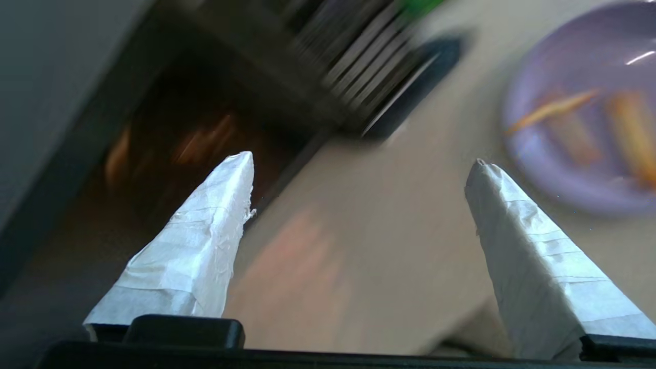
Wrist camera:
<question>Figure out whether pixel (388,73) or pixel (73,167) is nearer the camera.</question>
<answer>pixel (73,167)</answer>
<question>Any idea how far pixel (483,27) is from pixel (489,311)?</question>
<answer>roughly 322 millimeters</answer>
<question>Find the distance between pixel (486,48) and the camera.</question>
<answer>roughly 383 millimeters</answer>
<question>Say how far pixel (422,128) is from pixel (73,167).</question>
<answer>roughly 348 millimeters</answer>
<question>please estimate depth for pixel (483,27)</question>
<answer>roughly 387 millimeters</answer>
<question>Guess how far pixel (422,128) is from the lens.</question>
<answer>roughly 404 millimeters</answer>
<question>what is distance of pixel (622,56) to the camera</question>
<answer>roughly 324 millimeters</answer>
